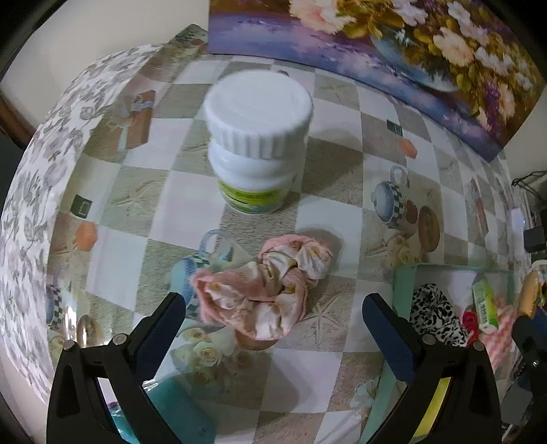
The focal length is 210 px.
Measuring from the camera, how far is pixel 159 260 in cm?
15.7

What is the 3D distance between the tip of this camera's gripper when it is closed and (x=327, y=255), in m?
0.051

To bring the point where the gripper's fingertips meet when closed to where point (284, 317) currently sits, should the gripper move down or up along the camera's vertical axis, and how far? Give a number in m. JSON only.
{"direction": "down", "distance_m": 0.021}

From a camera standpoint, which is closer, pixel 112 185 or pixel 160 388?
pixel 160 388

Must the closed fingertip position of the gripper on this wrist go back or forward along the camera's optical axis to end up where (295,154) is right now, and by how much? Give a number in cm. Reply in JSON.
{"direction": "back", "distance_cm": 2.7}

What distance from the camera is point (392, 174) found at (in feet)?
0.643

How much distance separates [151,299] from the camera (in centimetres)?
14.9

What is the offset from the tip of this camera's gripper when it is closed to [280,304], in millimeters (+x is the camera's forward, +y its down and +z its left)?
(7, 12, -6)

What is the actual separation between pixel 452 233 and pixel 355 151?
162 mm

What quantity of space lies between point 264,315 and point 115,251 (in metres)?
0.144

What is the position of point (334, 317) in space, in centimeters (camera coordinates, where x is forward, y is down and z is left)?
(16.0, 6.9, -5.2)

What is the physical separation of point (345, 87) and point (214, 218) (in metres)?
0.244

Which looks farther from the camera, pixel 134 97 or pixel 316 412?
pixel 134 97

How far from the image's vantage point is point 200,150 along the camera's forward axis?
0.182 metres

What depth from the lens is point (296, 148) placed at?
0.321 feet

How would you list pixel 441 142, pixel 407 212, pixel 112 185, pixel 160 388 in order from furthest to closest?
pixel 441 142 → pixel 407 212 → pixel 112 185 → pixel 160 388

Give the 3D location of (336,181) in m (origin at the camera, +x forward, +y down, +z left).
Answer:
(0.187, -0.050, -0.061)

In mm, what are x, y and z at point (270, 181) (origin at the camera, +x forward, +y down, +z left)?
(112, -29, 1)

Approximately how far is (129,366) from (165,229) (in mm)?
130

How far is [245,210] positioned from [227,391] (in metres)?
0.151

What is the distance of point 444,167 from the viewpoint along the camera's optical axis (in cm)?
21.0

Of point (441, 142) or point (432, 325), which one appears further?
point (441, 142)

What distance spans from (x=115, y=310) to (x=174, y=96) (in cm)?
24.5

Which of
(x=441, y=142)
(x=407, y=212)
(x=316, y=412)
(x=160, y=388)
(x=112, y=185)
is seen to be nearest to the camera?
(x=160, y=388)

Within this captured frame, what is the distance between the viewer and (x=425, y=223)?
0.188m

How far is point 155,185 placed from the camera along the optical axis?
0.169 meters

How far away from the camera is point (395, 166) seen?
0.652 feet
